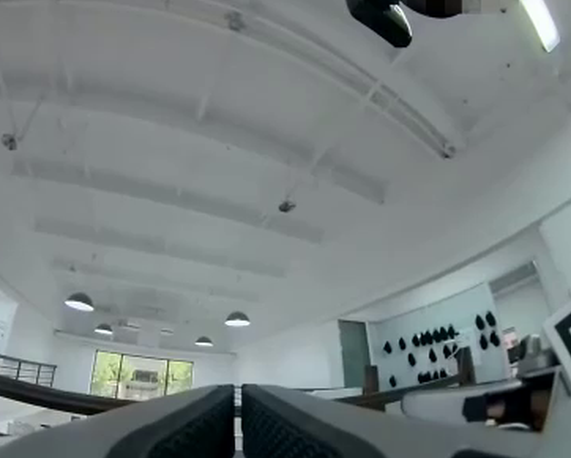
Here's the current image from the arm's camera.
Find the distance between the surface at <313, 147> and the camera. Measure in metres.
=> 2.956
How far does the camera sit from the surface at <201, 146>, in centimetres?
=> 275.3
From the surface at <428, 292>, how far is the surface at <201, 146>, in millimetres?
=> 4331
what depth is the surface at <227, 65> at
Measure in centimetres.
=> 201.4
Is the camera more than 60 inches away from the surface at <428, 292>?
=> yes
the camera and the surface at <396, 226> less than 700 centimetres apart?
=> yes
